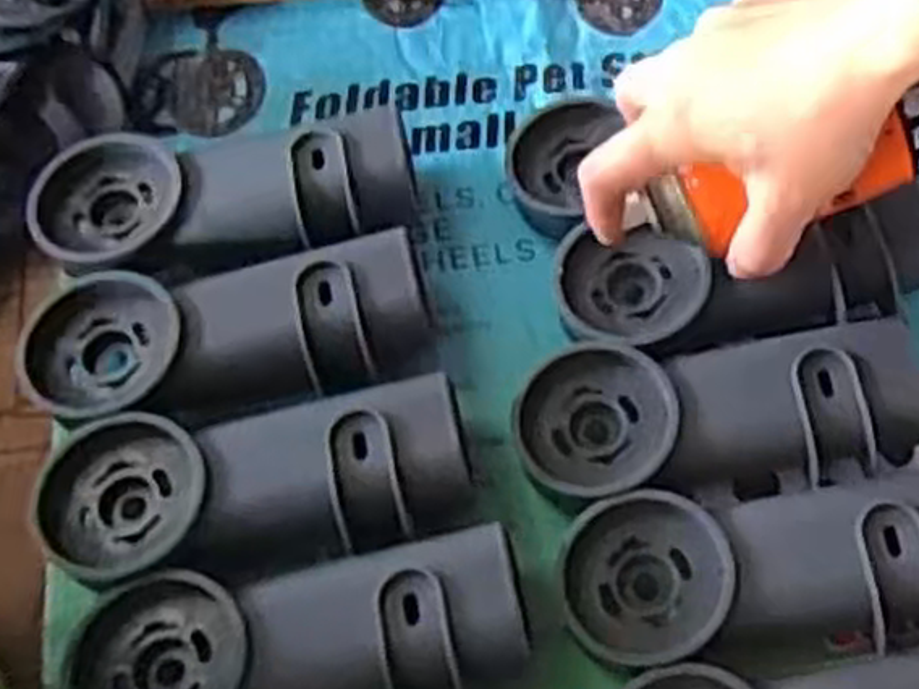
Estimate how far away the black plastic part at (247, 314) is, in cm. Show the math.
Endpoints: (17, 362), (426, 301)
Physical size: about 17.1 cm
Apparent size = sqrt((426 - 17)^2 + (362 - 301)^2) = 414 px
Focal length: about 1190 px
Distance = focal length * physical size / apparent size = 1190 * 17.1 / 414 = 49.2 cm
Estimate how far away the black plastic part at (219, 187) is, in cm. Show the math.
Endpoints: (24, 214), (414, 177)
Physical size: about 17.3 cm
Apparent size = sqrt((414 - 24)^2 + (214 - 177)^2) = 392 px
Distance = focal length * physical size / apparent size = 1190 * 17.3 / 392 = 52.5 cm
